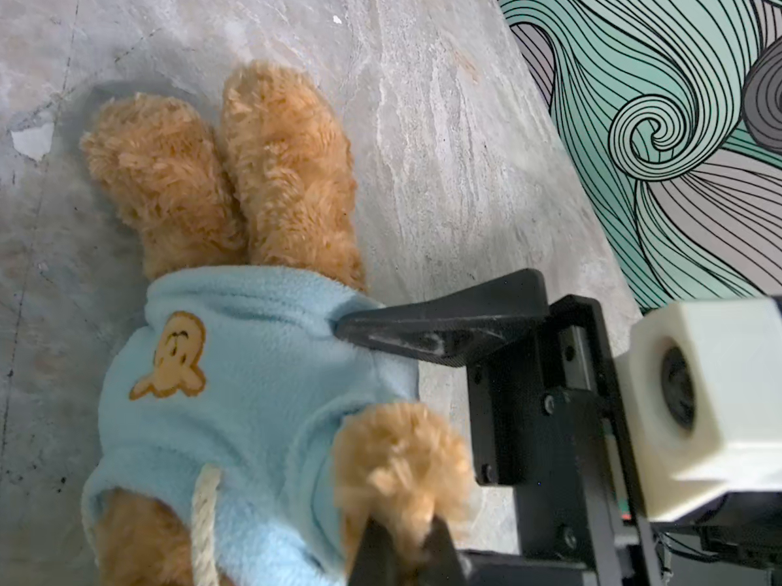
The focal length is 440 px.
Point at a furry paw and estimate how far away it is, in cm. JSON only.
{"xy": [401, 454], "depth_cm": 8.5}
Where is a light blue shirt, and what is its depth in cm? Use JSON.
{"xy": [261, 402], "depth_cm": 14.3}
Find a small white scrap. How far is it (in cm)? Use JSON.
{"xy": [34, 138], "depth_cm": 21.3}
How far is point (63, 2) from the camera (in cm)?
23.8
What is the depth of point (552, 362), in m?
0.18
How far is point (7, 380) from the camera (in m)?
0.18
